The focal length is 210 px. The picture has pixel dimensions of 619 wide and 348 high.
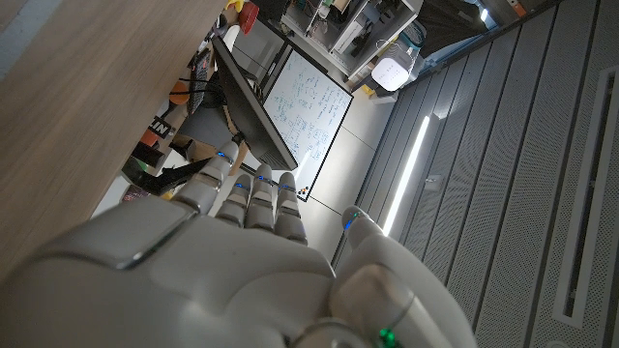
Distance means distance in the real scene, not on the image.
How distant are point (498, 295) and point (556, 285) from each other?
230 millimetres

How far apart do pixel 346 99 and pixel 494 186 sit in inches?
59.24

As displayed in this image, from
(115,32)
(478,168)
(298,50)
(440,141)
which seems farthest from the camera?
(298,50)

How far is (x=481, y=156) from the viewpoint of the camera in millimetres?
1527

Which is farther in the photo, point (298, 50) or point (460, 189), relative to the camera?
point (298, 50)

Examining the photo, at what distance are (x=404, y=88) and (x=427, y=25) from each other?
2.527ft

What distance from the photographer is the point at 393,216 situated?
1870mm

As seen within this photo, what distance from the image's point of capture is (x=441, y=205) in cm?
162.9

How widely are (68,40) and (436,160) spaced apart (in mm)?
2139

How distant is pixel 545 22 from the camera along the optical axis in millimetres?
1538

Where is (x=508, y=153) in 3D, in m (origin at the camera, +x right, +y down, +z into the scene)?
(1.303, -0.154, 1.377)

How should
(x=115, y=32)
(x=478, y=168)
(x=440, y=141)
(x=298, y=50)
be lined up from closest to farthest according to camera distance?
(x=115, y=32), (x=478, y=168), (x=440, y=141), (x=298, y=50)

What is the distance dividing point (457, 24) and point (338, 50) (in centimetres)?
110.4

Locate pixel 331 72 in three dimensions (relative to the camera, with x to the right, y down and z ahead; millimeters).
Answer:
(298, -1139, 2462)

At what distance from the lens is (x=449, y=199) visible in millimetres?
1598

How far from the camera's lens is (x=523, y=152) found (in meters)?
1.301

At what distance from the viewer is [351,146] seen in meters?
2.648

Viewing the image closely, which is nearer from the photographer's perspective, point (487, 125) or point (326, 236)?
point (487, 125)

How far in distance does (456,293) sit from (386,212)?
90.3 centimetres

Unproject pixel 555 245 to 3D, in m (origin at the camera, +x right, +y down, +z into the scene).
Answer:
(1.185, 0.288, 1.016)

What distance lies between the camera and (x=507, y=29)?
179.1 cm

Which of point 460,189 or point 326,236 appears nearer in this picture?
point 460,189

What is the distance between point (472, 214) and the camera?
4.616 feet
